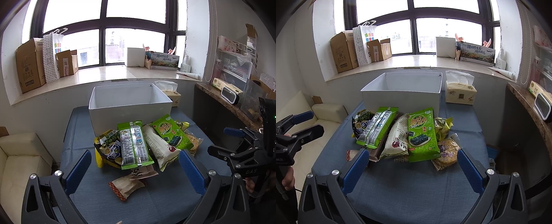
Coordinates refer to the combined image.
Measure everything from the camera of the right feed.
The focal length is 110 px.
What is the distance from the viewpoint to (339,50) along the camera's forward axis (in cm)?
63.6

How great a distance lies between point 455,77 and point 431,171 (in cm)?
38.4

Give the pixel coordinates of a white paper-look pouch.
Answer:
(396,138)

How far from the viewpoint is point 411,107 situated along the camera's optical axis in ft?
1.126

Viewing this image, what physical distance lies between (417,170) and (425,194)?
0.219 ft

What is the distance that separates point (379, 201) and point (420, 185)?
0.107 m

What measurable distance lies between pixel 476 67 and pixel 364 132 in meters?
0.678

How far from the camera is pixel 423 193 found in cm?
19.9

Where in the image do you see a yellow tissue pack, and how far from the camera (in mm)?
[460,91], 398 mm

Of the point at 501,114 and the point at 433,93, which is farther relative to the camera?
the point at 501,114

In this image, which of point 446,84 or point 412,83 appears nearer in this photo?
point 446,84

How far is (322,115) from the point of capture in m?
0.869

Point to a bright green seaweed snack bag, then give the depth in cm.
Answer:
[422,136], 26.3 cm

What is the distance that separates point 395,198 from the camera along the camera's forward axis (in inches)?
7.53

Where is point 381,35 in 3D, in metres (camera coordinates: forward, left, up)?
(0.837, 0.321, 0.904)

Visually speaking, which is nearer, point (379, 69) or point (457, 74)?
point (457, 74)

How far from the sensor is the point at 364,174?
239mm

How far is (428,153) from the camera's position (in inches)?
9.13

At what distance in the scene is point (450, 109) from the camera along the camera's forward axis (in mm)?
415

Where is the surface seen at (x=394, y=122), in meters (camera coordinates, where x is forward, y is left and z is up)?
(0.340, 0.055, -0.011)
